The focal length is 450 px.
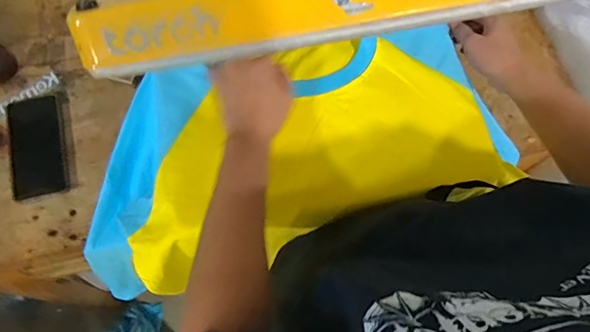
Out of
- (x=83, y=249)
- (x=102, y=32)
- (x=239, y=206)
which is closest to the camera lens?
(x=102, y=32)

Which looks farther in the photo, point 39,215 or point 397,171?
point 39,215

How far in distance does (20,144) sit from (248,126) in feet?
1.325

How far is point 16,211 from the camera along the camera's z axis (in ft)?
1.996

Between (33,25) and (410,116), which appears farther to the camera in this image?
(33,25)

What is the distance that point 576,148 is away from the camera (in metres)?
0.465

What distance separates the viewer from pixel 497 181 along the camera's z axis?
0.528 meters

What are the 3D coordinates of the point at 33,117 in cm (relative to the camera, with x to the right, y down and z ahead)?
(-39.6, -7.3, 66.1)

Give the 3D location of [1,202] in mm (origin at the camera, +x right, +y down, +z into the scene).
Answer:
(-413, 52, 612)

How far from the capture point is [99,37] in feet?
0.875

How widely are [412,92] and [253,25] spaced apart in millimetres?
328

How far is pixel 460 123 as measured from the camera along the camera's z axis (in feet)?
1.757

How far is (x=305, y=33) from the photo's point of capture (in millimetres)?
284

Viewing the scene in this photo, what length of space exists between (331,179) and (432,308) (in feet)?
0.988

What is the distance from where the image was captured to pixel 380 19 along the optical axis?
0.291 metres

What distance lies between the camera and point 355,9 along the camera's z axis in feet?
0.932

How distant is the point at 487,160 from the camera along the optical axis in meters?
0.531

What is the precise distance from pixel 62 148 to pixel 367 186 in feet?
1.509

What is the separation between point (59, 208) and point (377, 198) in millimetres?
440

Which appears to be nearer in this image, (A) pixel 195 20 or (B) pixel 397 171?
(A) pixel 195 20

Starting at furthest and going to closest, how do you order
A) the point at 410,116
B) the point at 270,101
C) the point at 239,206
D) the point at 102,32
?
the point at 410,116
the point at 270,101
the point at 239,206
the point at 102,32

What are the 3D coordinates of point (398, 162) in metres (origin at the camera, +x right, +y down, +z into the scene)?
(0.121, -0.004, 0.523)

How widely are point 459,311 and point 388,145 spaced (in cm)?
33.1
